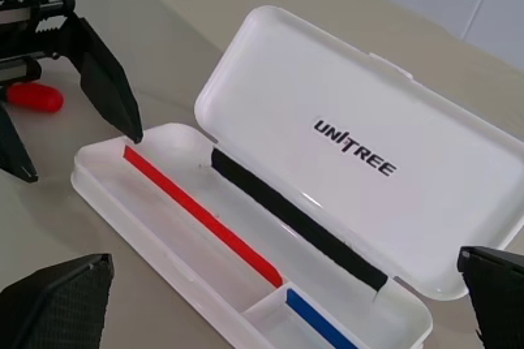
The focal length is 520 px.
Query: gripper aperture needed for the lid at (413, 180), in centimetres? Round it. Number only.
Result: 8
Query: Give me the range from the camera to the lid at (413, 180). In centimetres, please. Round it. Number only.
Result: 25
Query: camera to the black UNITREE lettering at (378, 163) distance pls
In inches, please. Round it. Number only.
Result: 10
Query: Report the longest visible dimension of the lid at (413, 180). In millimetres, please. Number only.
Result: 178
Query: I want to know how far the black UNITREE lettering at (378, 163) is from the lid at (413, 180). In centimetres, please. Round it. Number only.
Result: 2
